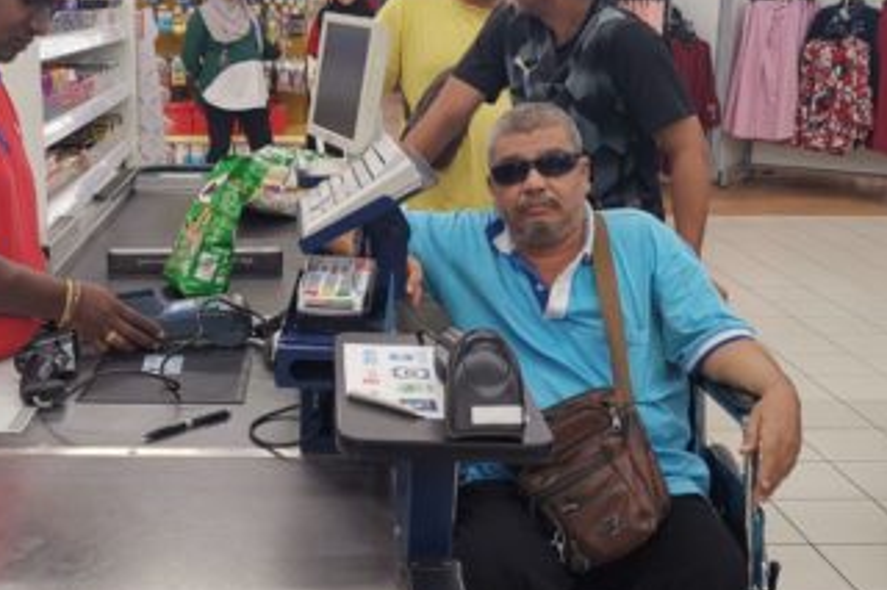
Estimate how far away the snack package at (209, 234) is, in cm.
262.1
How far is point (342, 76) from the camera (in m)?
2.919
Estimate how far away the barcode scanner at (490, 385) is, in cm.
152.4
